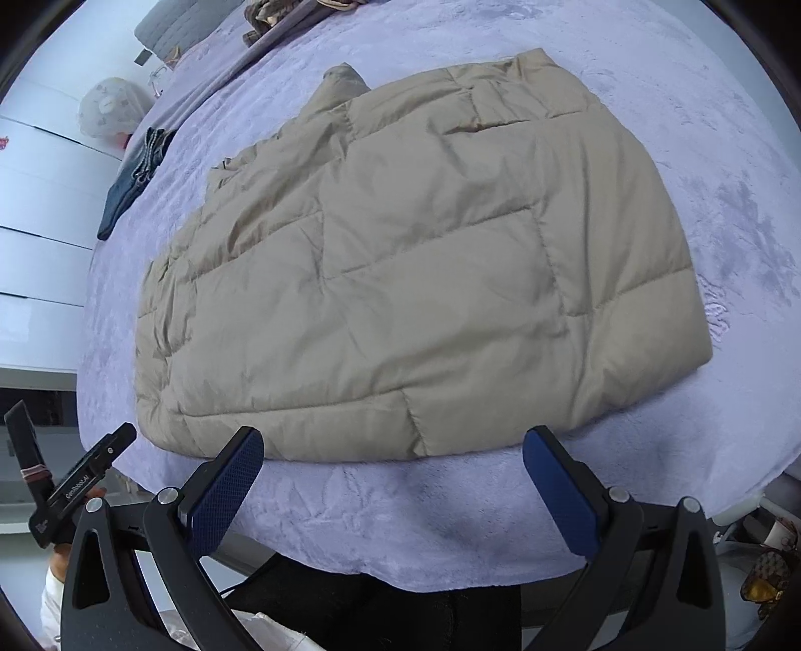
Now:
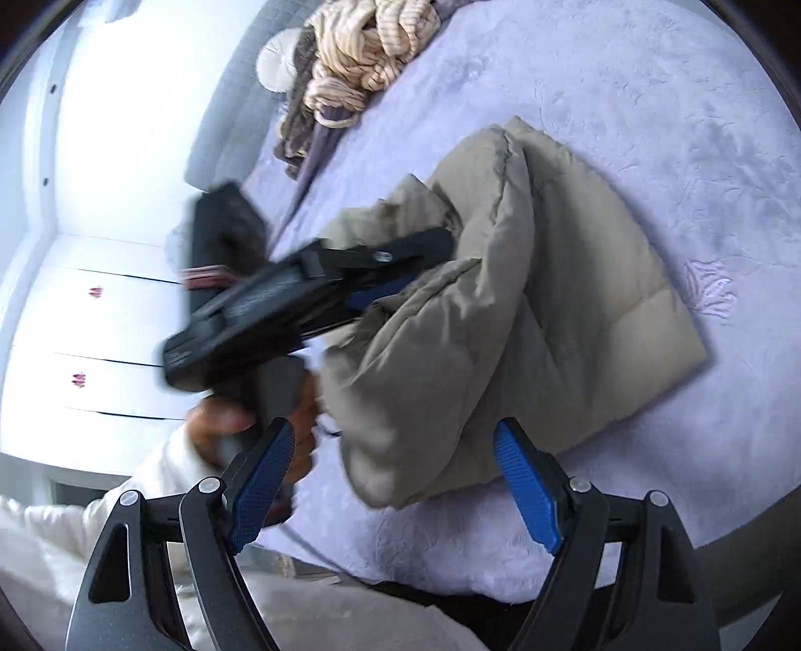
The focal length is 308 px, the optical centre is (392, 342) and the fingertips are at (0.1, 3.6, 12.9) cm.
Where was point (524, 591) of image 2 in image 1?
[439, 585]
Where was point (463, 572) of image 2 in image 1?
[357, 553]
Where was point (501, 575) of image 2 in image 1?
[410, 565]
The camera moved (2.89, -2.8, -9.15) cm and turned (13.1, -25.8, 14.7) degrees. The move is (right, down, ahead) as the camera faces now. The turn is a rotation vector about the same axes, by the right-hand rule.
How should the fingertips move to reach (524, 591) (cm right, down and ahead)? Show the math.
Same point in image 1: (439, 585)
Lens distortion: significant, but it mostly cancels in the depth
With the camera's turn undone = (439, 585) rotated by (-13.1, 25.8, -14.7) degrees = (772, 783)
Shift in x = 772 − 524 = 248 px
Pixels from centre = 772 − 392 = 380 px
Depth = (focal length × move right − pixels from centre × move ahead) / shift = (308 × 2.89 − 380 × (-9.15)) / 248 = (890.12 − (-3477)) / 248 = 4367.12 / 248 = 17.6 cm
Right of the camera ≈ 11.0 cm
Down from the camera ≈ 20.9 cm
Offset = (right, down, depth) − fingertips = (11.0, 20.9, 17.6) − (0.1, 3.6, 12.9) = (10.9, 17.3, 4.7) cm
Between the fingers? no
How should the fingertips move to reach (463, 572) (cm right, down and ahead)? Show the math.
Same point in image 1: (357, 553)
Lens distortion: too large to triangulate
Estimated depth ≈ 22.7 cm
Right of the camera ≈ 6.8 cm
Down from the camera ≈ 21.9 cm
Offset = (right, down, depth) − fingertips = (6.8, 21.9, 22.7) − (0.1, 3.6, 12.9) = (6.7, 18.3, 9.8) cm
Between the fingers? no
